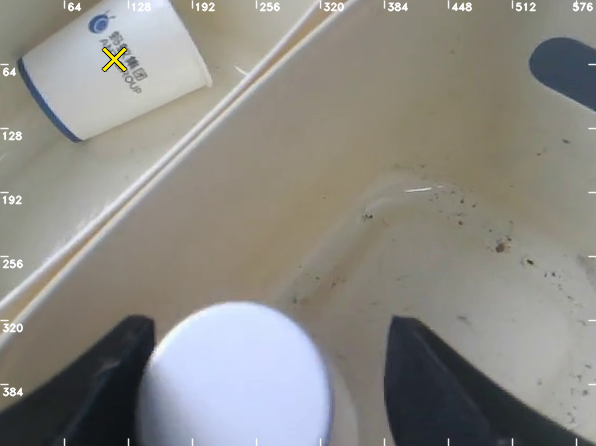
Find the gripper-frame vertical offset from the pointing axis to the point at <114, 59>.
Up 52 millimetres.
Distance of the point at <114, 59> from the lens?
272 millimetres.
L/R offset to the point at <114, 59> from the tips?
Left 81 millimetres.
